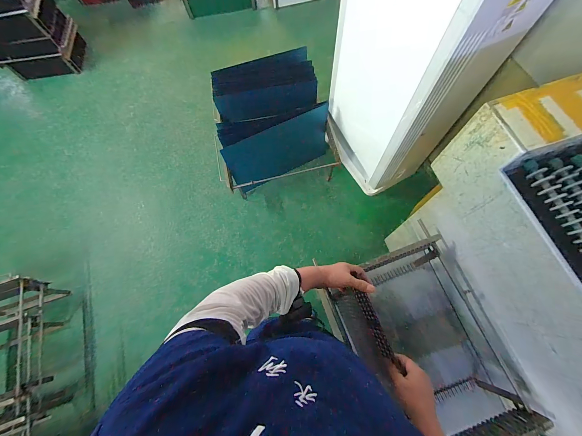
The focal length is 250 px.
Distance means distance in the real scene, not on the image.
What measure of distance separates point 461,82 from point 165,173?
1784mm

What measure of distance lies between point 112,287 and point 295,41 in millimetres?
2191

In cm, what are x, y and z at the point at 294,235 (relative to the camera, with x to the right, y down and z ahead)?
(2.0, 10.9, 157.9)

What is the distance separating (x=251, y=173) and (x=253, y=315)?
1277mm

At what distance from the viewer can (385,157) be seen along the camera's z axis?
132.2 centimetres

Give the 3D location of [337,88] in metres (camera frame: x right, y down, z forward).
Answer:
(0.253, -0.712, 1.387)

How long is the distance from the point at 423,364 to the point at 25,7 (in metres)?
2.859

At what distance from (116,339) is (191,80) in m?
1.876

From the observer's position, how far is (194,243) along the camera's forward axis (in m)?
1.612

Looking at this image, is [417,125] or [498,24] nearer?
[498,24]

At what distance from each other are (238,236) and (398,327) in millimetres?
1027

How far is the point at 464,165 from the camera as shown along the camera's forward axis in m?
0.677

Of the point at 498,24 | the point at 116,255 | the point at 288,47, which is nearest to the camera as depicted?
the point at 498,24

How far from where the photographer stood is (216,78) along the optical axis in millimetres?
1513

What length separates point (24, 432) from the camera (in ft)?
4.024

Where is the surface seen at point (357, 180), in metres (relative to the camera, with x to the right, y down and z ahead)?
(0.433, -0.247, 1.653)

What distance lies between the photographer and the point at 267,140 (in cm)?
161.1

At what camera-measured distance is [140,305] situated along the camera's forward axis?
1497 millimetres

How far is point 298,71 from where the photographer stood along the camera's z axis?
154.6 cm

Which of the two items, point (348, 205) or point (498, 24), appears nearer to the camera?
point (498, 24)

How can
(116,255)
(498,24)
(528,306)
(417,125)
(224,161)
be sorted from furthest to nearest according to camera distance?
(116,255) → (224,161) → (417,125) → (498,24) → (528,306)

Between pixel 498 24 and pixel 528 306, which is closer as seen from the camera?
pixel 528 306

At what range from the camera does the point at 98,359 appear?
56.12 inches
